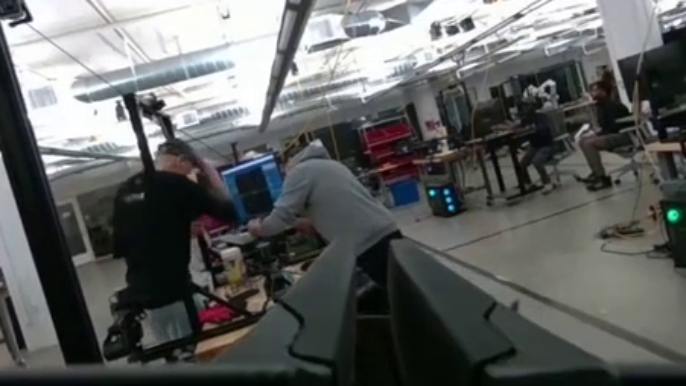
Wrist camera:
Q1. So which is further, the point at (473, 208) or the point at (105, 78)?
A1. The point at (473, 208)

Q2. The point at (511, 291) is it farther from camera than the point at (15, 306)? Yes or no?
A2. No

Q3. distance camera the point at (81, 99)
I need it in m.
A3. ~5.05 metres

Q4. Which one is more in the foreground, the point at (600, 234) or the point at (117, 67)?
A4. The point at (600, 234)

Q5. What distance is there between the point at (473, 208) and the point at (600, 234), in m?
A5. ~2.22 metres

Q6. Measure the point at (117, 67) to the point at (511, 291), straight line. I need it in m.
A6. ~4.33 metres

